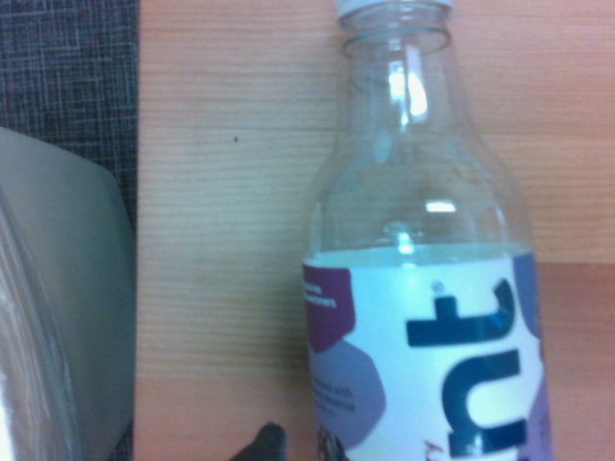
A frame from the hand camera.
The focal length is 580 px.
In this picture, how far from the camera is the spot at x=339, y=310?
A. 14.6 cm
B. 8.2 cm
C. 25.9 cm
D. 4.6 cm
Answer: A. 14.6 cm
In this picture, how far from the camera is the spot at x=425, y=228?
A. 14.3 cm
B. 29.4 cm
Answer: A. 14.3 cm
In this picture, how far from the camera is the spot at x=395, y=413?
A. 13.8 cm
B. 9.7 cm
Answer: A. 13.8 cm
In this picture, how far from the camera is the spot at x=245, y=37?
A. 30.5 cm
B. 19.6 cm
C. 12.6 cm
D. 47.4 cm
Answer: B. 19.6 cm
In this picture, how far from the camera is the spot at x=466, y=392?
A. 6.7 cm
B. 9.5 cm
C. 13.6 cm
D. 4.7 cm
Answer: C. 13.6 cm
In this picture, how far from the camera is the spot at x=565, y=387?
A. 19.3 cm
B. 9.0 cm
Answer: A. 19.3 cm
